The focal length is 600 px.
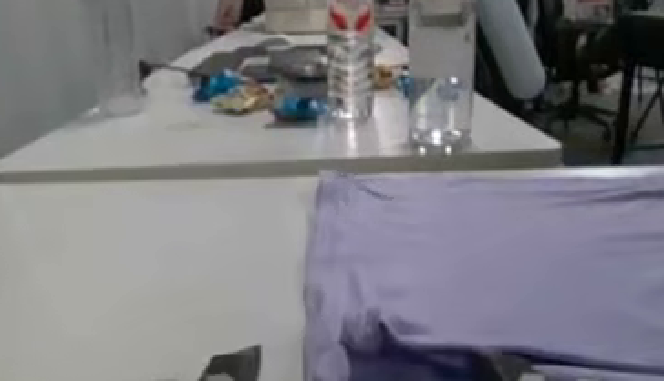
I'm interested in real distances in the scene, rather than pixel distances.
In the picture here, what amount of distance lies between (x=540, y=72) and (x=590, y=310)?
2023 millimetres

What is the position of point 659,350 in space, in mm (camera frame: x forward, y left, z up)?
(272, -151, -74)

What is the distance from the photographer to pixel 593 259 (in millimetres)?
363

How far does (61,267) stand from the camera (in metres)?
0.402

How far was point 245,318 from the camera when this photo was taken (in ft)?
1.098

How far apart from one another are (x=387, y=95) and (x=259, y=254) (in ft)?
1.826

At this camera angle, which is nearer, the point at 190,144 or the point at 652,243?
the point at 652,243

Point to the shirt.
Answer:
[619,287]

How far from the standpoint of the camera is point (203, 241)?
434 millimetres

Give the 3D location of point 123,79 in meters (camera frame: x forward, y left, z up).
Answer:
(0.872, 0.303, 0.160)

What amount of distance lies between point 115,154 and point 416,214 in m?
0.383

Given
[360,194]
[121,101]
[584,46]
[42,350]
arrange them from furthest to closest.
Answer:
1. [584,46]
2. [121,101]
3. [360,194]
4. [42,350]

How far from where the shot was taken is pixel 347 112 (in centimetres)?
77.2

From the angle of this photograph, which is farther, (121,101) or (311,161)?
(121,101)

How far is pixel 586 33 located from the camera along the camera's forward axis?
3296 millimetres

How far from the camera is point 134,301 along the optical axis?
1.169 feet

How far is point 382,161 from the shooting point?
0.604m

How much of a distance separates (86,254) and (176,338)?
0.139 metres
